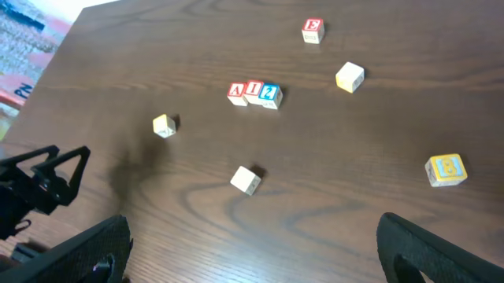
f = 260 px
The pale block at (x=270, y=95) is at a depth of 426 mm.
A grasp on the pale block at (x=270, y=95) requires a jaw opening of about 41 mm.
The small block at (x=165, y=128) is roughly 42 mm across.
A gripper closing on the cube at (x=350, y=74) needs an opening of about 38 mm.
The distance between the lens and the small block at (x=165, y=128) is 489 mm.
